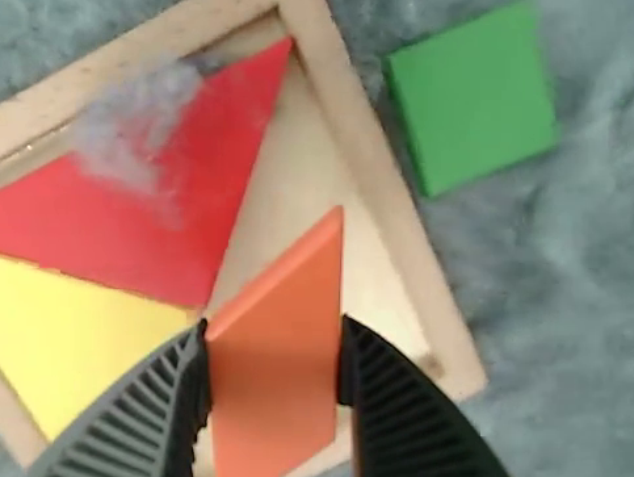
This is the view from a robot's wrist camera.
- For this image, determine the depth of the tray @ 377,176. Answer in millimetres.
- Approximately 139 mm
- Does the spot at 290,32 or the spot at 469,457 sit farther from the camera?
- The spot at 290,32
- How much farther from the camera is the spot at 488,109 than the spot at 187,410, in millimetres?
- Approximately 40 mm
